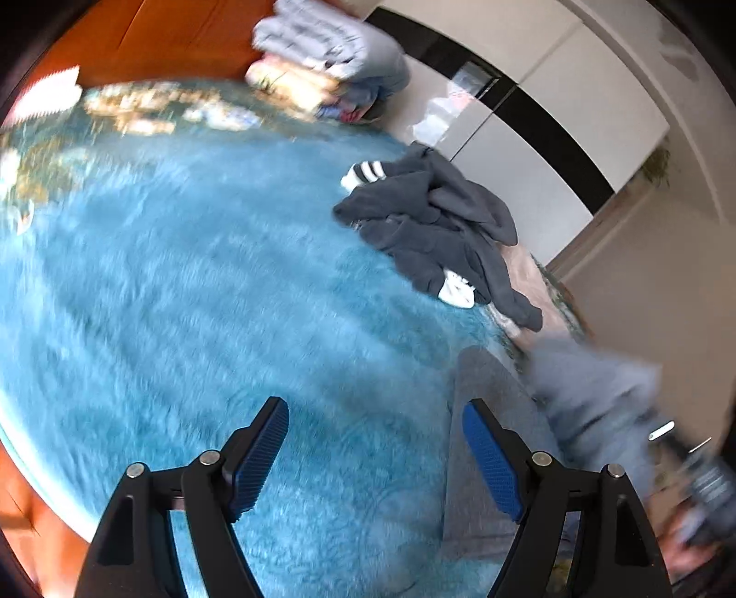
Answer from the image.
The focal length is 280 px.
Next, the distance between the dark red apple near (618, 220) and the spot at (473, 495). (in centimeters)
Not in the image.

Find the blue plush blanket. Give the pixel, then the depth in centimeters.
(183, 299), 15.3 cm

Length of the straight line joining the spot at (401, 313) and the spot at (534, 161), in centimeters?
188.7 cm.

